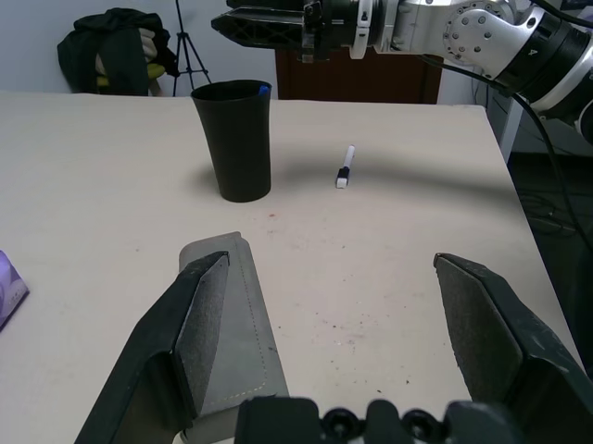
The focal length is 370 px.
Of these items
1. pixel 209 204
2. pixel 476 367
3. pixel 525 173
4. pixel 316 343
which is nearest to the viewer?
pixel 476 367

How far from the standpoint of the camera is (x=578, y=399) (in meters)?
0.06

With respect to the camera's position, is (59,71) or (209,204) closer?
(209,204)

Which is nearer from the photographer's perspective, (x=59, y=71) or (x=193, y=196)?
(x=193, y=196)

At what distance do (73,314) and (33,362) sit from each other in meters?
0.04

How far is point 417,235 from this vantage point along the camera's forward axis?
33.5 cm

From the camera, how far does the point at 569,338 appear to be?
229mm

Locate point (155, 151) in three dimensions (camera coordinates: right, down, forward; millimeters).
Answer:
(-212, -106, 543)

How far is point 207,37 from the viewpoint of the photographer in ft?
6.89

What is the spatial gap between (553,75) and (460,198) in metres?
0.14

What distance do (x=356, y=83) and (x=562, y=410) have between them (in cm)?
216.8

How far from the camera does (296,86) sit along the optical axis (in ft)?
6.99

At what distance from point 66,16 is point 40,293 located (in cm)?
171.1

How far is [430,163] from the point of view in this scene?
0.45 meters

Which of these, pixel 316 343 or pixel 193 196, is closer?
pixel 316 343

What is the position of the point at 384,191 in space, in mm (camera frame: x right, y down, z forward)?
(97, -35, 406)

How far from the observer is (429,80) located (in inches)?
77.36

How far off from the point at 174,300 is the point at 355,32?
11.21 inches

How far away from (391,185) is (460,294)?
1.076 ft

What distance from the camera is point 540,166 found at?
1952 millimetres

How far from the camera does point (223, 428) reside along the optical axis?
0.19 m

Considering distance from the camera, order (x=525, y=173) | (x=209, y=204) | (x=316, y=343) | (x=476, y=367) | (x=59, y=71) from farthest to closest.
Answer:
(x=525, y=173), (x=59, y=71), (x=209, y=204), (x=316, y=343), (x=476, y=367)

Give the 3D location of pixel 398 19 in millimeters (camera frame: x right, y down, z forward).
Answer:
(84, -166, 296)
